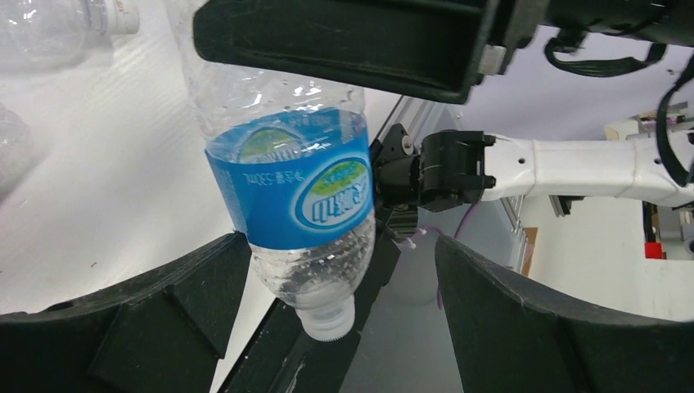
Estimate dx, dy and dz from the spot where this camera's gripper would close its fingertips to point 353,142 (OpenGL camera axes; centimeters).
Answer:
(0.5, 3.6, 2.8)

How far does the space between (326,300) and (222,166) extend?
0.070 m

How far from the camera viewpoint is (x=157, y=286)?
8.7 centimetres

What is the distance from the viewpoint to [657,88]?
0.570 m

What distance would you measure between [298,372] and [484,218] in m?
0.544

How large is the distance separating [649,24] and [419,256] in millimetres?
452

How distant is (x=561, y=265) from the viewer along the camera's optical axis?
260.2 centimetres

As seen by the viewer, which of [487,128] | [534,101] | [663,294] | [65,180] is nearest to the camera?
[65,180]

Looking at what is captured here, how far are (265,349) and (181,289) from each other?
0.278m

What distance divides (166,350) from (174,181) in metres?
0.234

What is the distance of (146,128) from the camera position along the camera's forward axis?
278 mm

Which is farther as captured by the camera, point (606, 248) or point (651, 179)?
point (606, 248)

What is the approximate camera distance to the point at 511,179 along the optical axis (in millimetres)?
366

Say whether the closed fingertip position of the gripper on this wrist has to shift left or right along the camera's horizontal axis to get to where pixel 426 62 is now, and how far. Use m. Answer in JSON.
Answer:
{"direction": "right", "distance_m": 0.026}

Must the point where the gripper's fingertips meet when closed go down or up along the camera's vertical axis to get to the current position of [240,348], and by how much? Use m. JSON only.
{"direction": "down", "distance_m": 0.118}

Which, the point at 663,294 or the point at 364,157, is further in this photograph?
the point at 663,294

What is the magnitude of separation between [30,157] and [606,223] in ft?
10.446

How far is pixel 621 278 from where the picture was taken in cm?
233.9

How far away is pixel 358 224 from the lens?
0.135m

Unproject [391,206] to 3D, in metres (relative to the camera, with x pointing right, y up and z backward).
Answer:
(0.053, -0.008, -0.479)

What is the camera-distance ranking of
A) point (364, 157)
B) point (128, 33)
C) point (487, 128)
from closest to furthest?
1. point (364, 157)
2. point (128, 33)
3. point (487, 128)

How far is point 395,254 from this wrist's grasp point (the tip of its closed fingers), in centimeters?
36.9

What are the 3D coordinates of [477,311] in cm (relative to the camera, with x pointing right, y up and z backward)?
(3.4, -3.0, -9.6)

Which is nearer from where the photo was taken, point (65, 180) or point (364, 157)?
point (364, 157)

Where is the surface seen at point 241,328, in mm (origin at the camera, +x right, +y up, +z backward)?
(-101, -117, -324)

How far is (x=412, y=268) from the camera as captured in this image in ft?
1.760

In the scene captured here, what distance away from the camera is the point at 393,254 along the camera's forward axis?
19.78 inches
